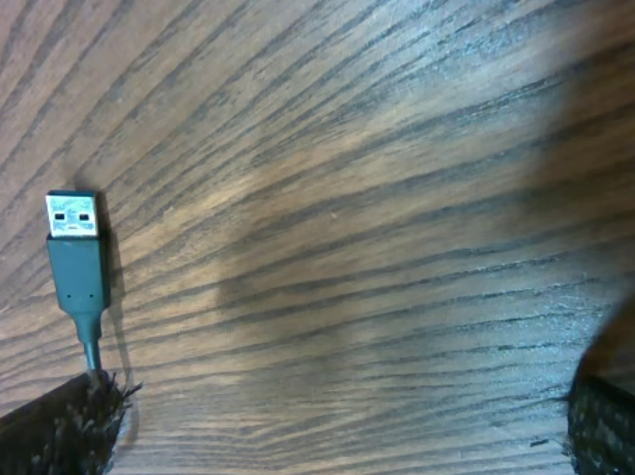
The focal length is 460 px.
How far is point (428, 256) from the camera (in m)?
0.099
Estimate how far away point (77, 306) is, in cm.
14.1
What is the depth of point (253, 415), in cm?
14.8
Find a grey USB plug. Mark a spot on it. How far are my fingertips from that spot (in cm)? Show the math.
Where the fingertips would meet: at (350, 396), depth ≈ 9.5 cm
Grey USB plug: at (77, 247), depth ≈ 13.3 cm
Ahead = object depth − fingertip depth = 13.3 − 9.5 = 3.8 cm
Right of the fingertips ≈ -8.1 cm
Down from the fingertips ≈ -2.9 cm
Total distance = √(ahead² + right² + down²) = √(3.8² + (-8.1)² + (-2.9)²) = 9.4 cm
